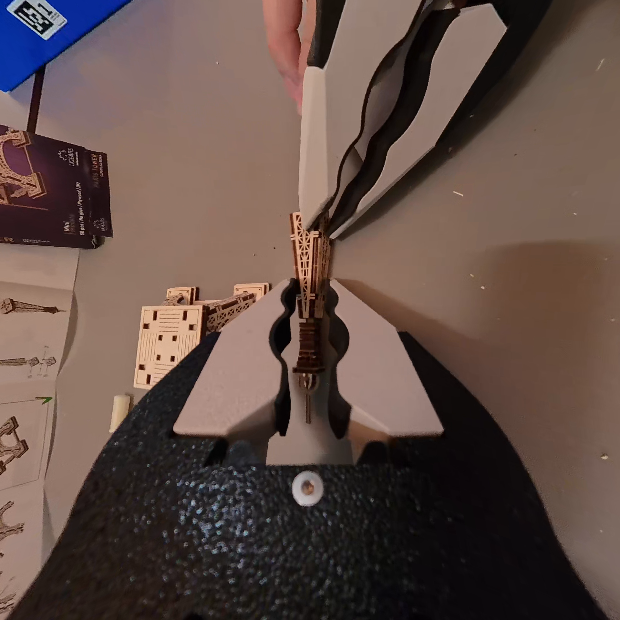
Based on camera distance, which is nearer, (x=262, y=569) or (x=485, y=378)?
(x=262, y=569)

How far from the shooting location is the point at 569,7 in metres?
0.13

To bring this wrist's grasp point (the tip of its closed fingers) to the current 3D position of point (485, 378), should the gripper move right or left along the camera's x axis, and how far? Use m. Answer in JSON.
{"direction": "right", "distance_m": 0.082}

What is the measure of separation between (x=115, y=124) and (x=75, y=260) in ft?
0.44

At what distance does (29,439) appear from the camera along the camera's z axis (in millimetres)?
213

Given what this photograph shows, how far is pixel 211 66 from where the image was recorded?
212mm

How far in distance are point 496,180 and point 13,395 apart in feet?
1.21

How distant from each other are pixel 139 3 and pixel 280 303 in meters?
0.37

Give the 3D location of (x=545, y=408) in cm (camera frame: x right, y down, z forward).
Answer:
(10.2, 4.3, 11.3)

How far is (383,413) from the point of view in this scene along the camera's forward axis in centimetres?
6.8

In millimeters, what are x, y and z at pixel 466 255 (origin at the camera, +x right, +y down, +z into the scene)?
(79, -28, 131)

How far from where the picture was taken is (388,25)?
0.286 feet

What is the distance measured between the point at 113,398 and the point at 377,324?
0.22m

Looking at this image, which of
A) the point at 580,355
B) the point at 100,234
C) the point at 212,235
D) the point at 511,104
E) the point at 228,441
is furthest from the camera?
the point at 100,234

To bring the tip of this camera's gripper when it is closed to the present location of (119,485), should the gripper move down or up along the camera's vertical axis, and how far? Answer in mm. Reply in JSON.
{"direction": "down", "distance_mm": 51}

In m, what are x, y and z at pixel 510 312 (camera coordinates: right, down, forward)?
(0.094, 0.001, 0.122)

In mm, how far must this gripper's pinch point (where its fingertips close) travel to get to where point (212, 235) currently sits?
90

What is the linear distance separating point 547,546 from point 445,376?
39 millimetres

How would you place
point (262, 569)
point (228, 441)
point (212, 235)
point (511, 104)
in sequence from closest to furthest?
point (262, 569) < point (228, 441) < point (511, 104) < point (212, 235)

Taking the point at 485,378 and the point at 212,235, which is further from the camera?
the point at 212,235

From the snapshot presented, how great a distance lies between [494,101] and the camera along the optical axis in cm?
13.5

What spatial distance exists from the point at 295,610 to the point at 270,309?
0.09 metres

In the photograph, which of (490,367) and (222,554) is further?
(490,367)

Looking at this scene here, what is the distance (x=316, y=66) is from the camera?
0.300 feet

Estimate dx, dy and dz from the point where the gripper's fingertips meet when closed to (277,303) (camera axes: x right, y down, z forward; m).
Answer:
(-0.014, 0.011, -0.040)

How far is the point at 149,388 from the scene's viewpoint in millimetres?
145

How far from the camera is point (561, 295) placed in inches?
4.55
